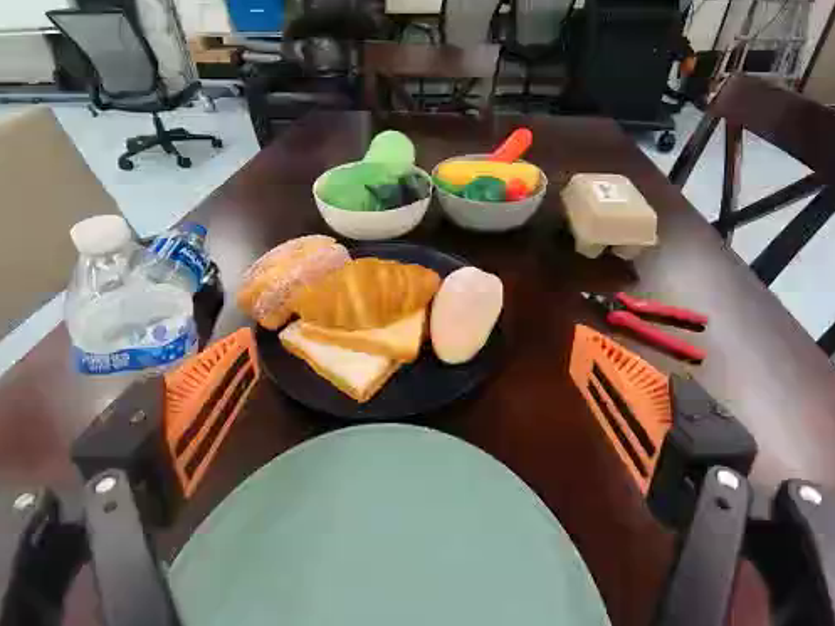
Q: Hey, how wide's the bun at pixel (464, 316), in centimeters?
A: 6.2 centimeters.
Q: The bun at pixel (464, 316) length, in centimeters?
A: 9.8 centimeters.
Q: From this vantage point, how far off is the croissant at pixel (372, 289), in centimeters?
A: 35.4 centimeters.
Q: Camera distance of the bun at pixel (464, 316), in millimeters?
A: 368 millimeters.
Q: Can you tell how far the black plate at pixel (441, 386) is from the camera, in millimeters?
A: 355 millimeters.
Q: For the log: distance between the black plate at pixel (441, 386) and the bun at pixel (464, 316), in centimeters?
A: 6.6 centimeters.
